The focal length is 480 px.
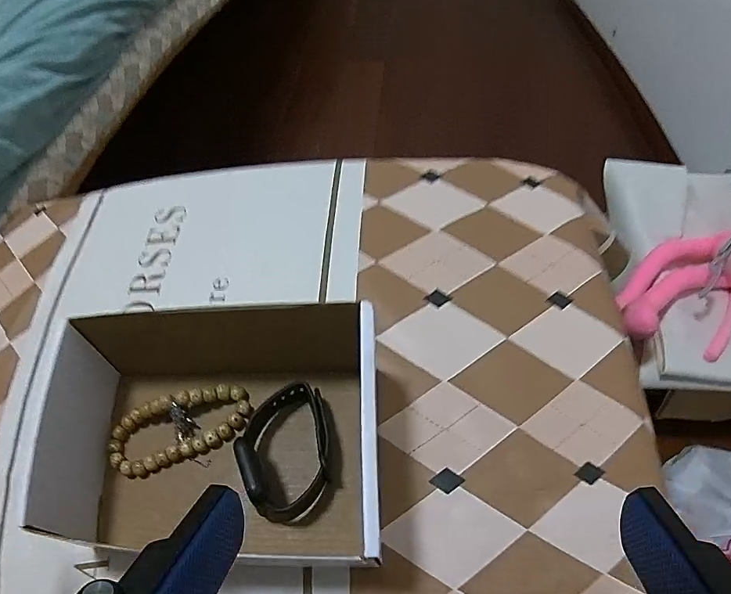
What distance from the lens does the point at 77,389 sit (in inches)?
9.44

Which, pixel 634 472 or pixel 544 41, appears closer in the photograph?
pixel 634 472

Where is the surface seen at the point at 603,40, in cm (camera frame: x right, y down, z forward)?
(77.6, -92.2, 135.4)

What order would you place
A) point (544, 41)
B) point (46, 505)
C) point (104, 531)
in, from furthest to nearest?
point (544, 41), point (104, 531), point (46, 505)

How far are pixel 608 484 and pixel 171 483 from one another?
253 mm

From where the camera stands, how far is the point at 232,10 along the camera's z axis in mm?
1739

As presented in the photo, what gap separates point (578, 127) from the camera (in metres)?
1.160

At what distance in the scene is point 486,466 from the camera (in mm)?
247

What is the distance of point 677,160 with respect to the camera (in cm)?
97.0

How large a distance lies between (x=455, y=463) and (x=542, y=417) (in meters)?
0.059

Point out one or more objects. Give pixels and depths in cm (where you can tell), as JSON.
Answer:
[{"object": "table", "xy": [513, 372], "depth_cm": 27.9}, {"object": "open cardboard box", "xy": [369, 419], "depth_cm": 19.5}, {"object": "wooden bead bracelet", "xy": [177, 430]}, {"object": "black wristband", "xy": [286, 459], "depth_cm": 25.5}]

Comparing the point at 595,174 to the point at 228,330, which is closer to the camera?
the point at 228,330

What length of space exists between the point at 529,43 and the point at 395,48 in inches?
18.74

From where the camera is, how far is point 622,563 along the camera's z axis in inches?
8.03

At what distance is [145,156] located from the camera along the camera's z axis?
3.830 ft

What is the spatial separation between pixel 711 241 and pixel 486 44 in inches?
44.81

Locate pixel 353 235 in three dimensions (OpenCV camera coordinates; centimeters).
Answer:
(-0.9, -4.4, 34.8)

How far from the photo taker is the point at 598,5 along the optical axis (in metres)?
1.367
